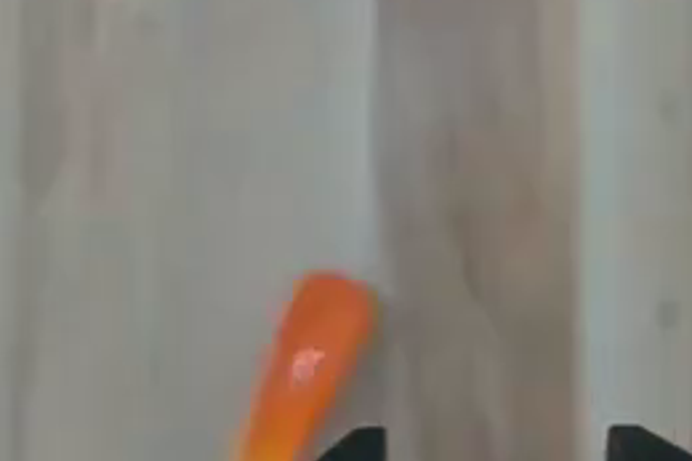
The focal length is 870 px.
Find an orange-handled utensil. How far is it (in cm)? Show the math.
Position in the image: (334, 307)
Edge pixels: (254, 398), (318, 426)
Span in pixels = sqrt((318 - 254)^2 + (426 - 398)^2) = 70 px
Real span ≈ 1.3 cm
Depth = focal length * real span / span in pixels = 870 * 1.3 / 70 = 16.2 cm
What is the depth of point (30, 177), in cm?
16.8
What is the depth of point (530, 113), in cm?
17.6
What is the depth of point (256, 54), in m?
0.17
